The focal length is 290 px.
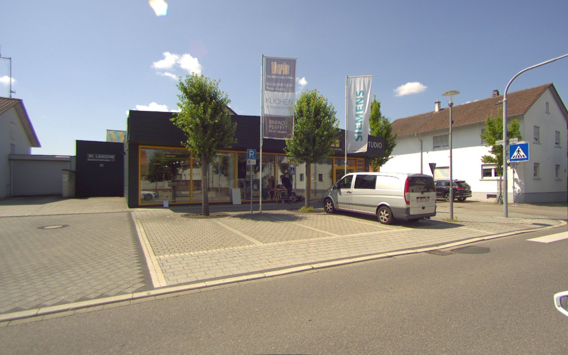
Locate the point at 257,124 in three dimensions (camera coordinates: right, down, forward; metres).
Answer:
(-1.51, -2.82, 15.58)

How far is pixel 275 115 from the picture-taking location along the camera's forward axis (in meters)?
13.4

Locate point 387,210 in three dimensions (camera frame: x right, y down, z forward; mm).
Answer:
(3665, 1064, 10579)

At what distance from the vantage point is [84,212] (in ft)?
36.3

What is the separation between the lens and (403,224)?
10.2m

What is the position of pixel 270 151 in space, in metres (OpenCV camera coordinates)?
(-0.98, -1.67, 17.75)

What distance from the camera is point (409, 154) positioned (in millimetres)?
31155

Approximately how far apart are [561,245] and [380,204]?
4.92 metres

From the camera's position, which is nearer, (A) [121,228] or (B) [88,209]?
(A) [121,228]

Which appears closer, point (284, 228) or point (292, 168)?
point (284, 228)

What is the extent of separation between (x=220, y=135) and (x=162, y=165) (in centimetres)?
2257

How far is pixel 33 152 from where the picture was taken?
63.5 ft

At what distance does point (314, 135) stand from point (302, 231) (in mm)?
6355

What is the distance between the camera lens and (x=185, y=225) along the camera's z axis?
8954mm

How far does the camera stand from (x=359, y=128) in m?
15.5

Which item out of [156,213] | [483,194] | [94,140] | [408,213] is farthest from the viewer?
[483,194]

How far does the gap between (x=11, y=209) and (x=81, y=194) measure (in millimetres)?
8678

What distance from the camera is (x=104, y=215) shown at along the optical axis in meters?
10.5

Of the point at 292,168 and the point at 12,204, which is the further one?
the point at 292,168

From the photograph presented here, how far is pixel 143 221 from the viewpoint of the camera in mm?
9466

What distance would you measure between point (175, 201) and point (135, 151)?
300 cm

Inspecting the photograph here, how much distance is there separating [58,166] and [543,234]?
26.4 meters

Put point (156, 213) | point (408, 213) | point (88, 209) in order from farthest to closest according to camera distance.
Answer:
point (88, 209), point (156, 213), point (408, 213)
